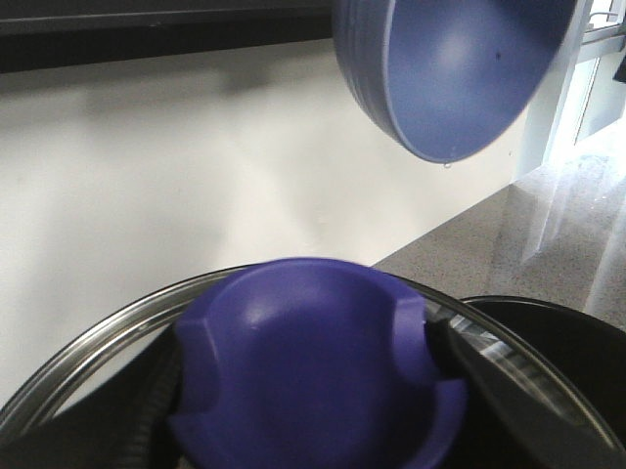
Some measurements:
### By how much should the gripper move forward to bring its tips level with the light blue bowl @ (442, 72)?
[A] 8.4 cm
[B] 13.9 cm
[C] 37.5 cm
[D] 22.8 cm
D

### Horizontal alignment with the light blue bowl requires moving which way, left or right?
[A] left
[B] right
B

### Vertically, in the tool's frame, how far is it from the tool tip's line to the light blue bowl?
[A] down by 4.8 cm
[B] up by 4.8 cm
B

